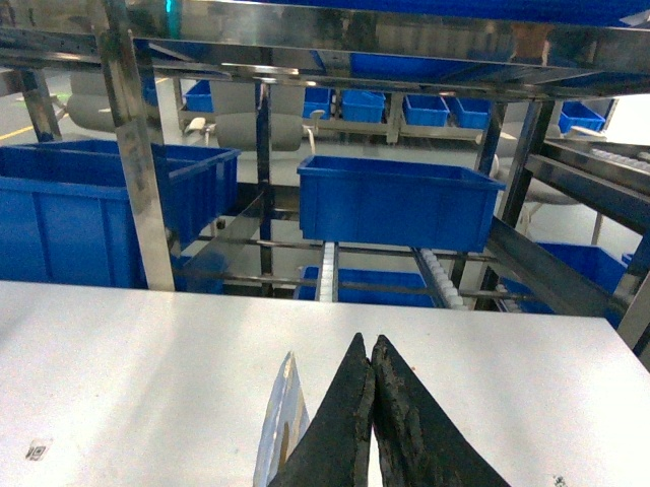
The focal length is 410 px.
Query: More than 100 cm between the camera and the point at (59,335)?
[A] Yes [B] No
Result: [B]
Query: Please tell me whether the point at (119,38) or the point at (261,229) is farther from the camera.
[A] the point at (119,38) [B] the point at (261,229)
Result: [B]
Query: What's the range from the camera to the point at (149,198)?
[A] 72 cm [B] 107 cm [C] 160 cm [D] 48 cm
Result: [D]
Query: Please estimate how far the point at (107,223) lies from the point at (360,443).
[A] 13 cm [B] 61 cm [C] 6 cm [D] 29 cm
Result: [B]
Query: hey which is further back, the point at (107,223) or the point at (517,408)
[A] the point at (107,223) [B] the point at (517,408)
Result: [A]
Query: The point at (360,443) — depth?
[A] 14 cm [B] 7 cm
Result: [B]
Query: If I drew a straight line from the point at (517,408) to the point at (261,229), how long would it be?
[A] 92 cm [B] 45 cm
Result: [A]
Query: Using depth, how far is the point at (149,198) from the point at (59,335)?
[A] 28 cm [B] 19 cm
Result: [B]
